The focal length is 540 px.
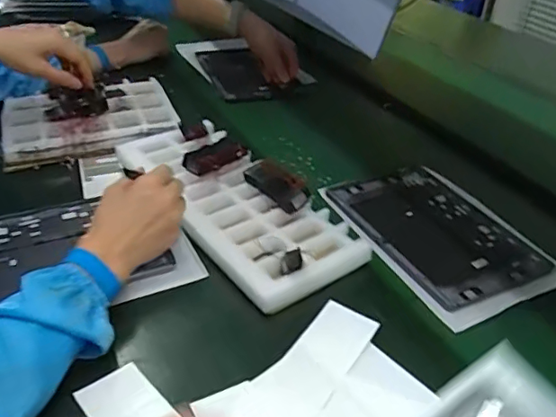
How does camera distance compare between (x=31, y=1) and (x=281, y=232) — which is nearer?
(x=281, y=232)

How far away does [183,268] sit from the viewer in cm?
59.0

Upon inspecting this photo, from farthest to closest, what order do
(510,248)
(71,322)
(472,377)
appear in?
(510,248) → (71,322) → (472,377)

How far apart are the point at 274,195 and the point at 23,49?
0.389m

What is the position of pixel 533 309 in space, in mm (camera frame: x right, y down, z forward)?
(282, 111, 597)

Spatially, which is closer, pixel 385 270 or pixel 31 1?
pixel 385 270

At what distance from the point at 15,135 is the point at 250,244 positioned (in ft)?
1.377

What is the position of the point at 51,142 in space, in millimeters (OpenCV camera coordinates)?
(-320, -93, 767)

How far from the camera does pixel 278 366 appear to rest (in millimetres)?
501

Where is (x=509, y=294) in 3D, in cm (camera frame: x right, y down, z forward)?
(25.7, 9.5, 60.3)

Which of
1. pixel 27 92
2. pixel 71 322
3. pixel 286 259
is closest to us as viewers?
pixel 71 322

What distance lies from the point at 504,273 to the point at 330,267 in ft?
0.698

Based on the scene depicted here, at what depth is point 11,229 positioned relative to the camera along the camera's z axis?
25.43 inches

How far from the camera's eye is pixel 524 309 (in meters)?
0.593

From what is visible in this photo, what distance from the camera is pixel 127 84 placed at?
36.52 inches

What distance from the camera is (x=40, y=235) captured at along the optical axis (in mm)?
644

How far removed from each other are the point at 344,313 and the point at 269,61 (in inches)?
25.66

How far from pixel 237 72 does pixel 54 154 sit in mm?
469

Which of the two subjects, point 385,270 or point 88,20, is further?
point 88,20

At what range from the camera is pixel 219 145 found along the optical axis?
0.753 meters

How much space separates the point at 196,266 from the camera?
591mm

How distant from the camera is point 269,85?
103.7 centimetres
